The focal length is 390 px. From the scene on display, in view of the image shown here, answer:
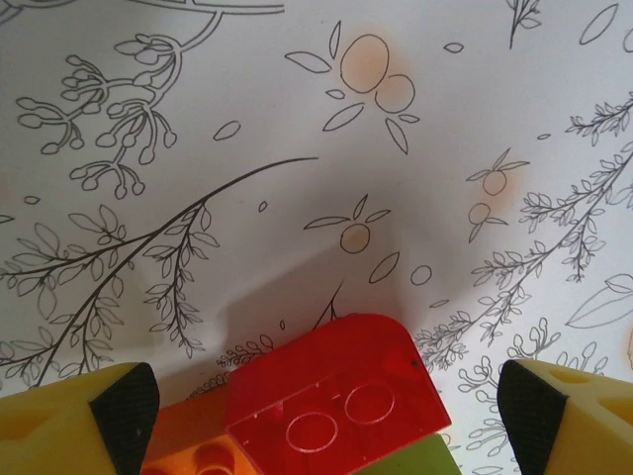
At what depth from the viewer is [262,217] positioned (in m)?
0.097

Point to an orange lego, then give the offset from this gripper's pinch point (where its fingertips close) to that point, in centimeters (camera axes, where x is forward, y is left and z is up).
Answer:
(190,458), offset (0.0, 3.4, -2.0)

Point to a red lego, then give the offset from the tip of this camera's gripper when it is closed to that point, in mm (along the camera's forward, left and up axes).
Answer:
[336,389], offset (-4, -2, -1)

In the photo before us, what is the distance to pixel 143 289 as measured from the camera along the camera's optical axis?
0.099 meters

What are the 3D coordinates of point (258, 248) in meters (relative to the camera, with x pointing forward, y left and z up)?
(0.100, 0.016, -0.003)

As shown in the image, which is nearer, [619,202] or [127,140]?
[127,140]

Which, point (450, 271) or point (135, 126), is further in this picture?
point (450, 271)

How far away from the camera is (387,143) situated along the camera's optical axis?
9.5cm

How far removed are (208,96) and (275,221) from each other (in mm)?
33

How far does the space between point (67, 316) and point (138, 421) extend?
1.36 inches

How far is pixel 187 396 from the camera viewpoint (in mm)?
111

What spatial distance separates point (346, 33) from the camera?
86 mm

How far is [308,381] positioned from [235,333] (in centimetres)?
2.9

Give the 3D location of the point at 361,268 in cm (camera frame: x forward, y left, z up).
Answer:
(10.5, -1.1, -0.8)

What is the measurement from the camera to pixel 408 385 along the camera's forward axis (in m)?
0.091

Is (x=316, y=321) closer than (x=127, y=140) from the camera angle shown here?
No

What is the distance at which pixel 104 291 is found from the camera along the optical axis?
9.8 centimetres

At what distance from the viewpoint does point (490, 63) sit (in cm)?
9.2

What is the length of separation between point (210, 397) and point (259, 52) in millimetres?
91
